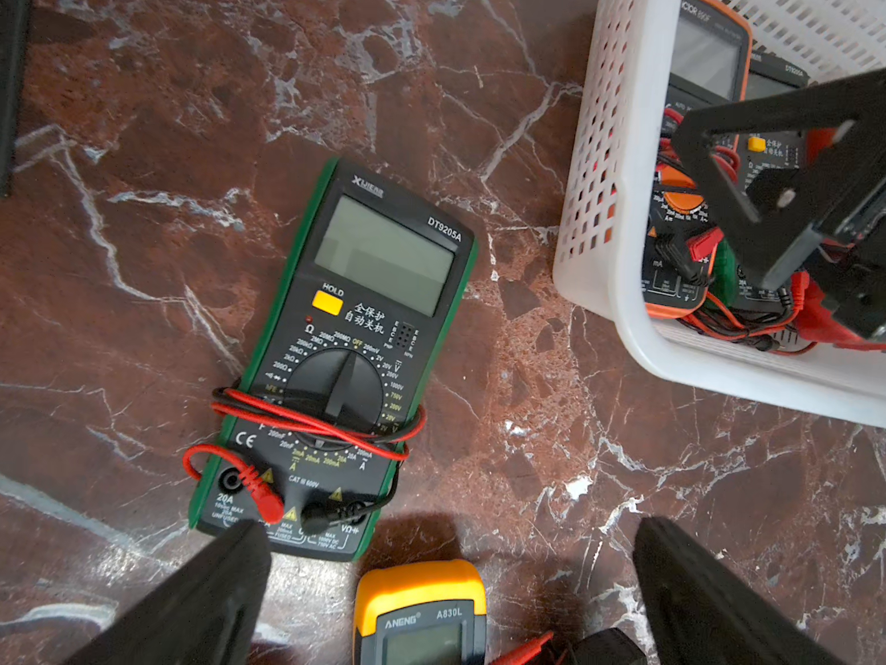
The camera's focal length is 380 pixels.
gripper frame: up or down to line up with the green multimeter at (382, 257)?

For pointing at the green multimeter at (382, 257), the required vertical shift in the tool frame is up.

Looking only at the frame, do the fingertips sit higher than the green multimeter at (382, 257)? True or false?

False.

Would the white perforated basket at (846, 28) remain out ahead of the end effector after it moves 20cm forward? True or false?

True.

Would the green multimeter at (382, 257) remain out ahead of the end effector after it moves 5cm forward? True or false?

True.

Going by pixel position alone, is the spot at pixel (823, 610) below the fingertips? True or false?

True.

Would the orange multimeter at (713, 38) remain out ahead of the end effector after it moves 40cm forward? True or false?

False.

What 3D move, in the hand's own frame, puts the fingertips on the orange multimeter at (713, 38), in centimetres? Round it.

The gripper should go 16cm right, 12cm up and 21cm forward.

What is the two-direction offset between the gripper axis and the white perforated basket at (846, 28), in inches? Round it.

Move 11in right and 5in up.

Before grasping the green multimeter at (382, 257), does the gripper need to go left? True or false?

True.

